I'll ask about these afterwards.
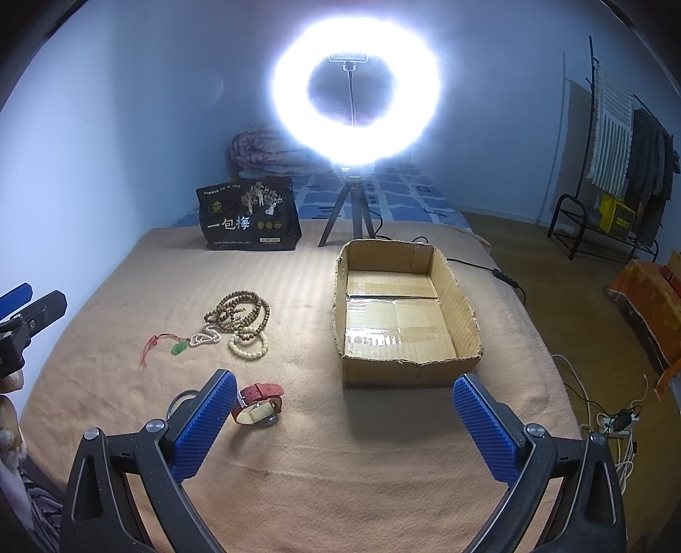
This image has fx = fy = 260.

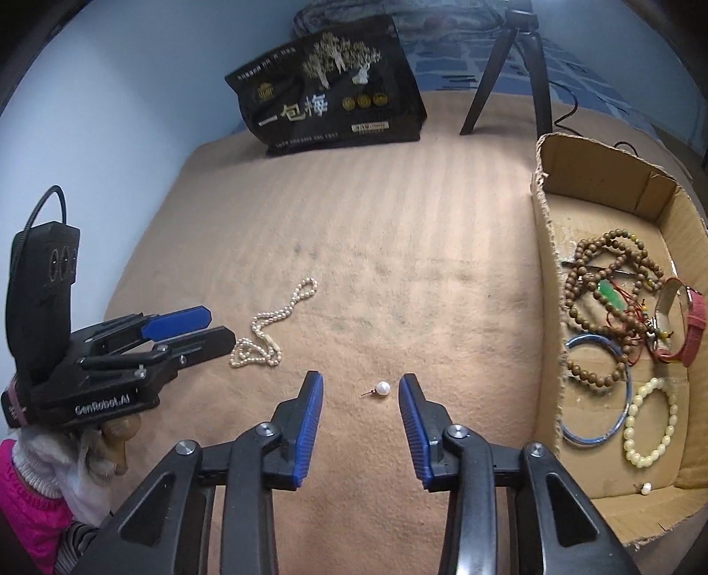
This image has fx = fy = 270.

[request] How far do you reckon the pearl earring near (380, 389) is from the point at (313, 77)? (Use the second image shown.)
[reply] 0.342 meters
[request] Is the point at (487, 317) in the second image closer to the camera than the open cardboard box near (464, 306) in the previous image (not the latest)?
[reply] Yes
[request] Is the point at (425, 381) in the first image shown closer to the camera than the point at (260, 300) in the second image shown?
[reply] No
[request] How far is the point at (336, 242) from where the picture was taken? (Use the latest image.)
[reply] 0.235 meters
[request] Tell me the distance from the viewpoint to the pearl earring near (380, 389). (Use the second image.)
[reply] 0.168 meters
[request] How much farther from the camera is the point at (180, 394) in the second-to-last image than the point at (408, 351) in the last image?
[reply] 0.107 meters
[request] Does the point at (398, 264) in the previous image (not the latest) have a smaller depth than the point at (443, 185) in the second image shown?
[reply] No
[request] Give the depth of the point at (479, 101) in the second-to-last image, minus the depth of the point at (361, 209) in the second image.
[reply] 0.957 meters
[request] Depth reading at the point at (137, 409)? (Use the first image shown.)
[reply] 0.252 meters
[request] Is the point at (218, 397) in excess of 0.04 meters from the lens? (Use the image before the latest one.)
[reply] Yes
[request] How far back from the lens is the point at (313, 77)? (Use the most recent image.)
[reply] 0.236 meters
